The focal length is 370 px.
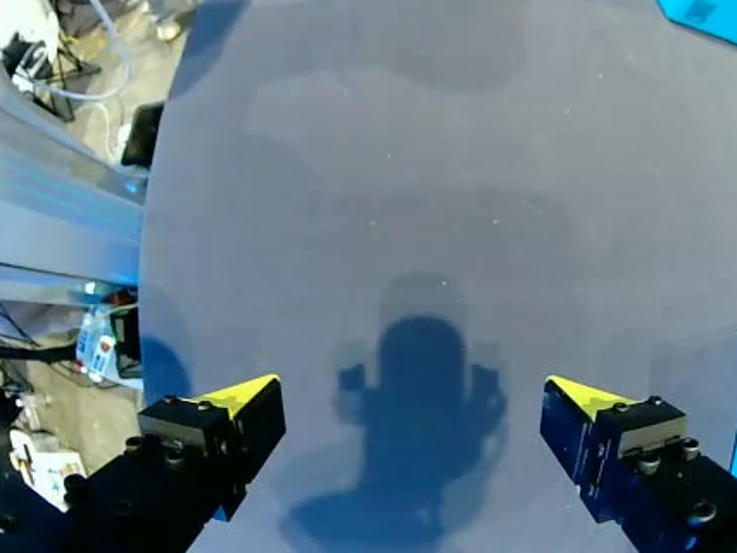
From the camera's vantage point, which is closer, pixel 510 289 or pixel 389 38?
pixel 510 289

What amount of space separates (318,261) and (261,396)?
20.6 cm

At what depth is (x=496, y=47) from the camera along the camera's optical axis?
0.967ft

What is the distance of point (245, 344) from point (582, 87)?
40.3 centimetres

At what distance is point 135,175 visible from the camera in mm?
871

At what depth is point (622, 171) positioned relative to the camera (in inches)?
10.42

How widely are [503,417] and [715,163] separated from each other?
1.161 ft

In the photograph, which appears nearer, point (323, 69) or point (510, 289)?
point (510, 289)

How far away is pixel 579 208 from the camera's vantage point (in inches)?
10.65

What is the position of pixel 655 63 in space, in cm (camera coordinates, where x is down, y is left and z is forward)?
(-24.1, -31.9, 26.2)

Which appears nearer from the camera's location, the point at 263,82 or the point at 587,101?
the point at 587,101

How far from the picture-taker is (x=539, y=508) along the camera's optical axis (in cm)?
25.4

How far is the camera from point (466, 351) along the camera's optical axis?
278 mm

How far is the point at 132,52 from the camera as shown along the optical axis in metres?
1.404

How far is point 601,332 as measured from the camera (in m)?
0.259

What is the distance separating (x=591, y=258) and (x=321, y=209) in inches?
9.27

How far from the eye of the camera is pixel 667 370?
0.243 metres

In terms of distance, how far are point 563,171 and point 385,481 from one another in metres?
0.312

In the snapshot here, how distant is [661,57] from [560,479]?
1.546ft

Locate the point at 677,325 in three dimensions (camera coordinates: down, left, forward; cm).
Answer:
(5.3, -28.1, 24.4)

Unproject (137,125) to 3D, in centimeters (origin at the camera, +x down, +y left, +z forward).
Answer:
(-42.2, 70.1, 85.0)
